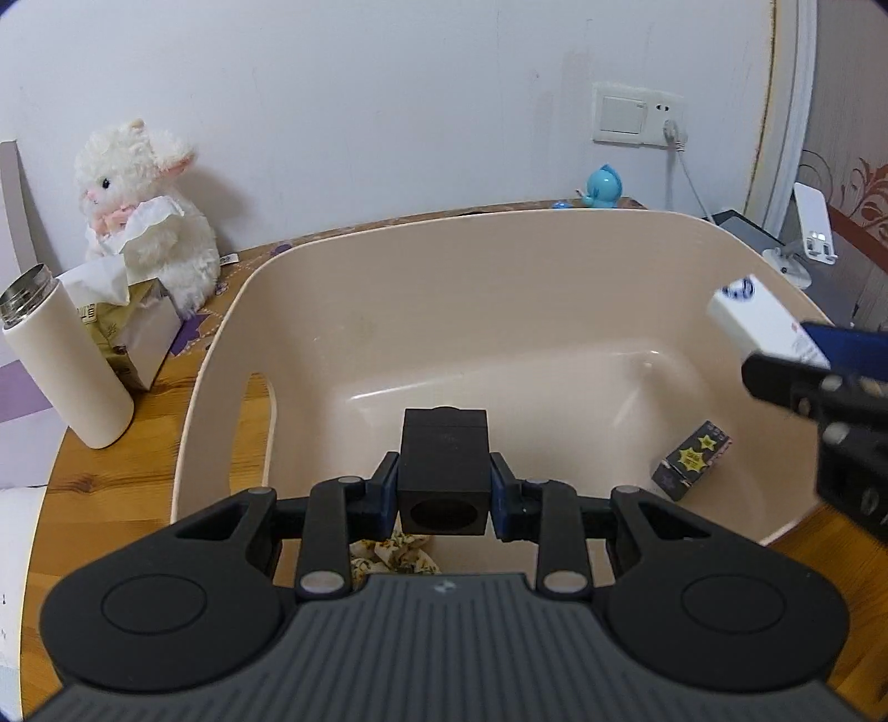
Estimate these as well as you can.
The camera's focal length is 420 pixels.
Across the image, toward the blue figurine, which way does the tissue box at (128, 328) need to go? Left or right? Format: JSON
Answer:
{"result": "right"}
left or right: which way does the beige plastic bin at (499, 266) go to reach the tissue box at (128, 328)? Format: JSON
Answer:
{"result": "left"}
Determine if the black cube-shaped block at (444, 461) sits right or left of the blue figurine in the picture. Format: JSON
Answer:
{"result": "left"}
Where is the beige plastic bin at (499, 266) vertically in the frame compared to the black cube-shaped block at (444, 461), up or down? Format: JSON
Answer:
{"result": "up"}
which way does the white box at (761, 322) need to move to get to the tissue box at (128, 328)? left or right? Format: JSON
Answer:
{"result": "left"}
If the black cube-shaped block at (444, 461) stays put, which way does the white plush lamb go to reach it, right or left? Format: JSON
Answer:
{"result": "right"}
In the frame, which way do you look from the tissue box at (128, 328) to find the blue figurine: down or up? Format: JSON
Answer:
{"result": "up"}
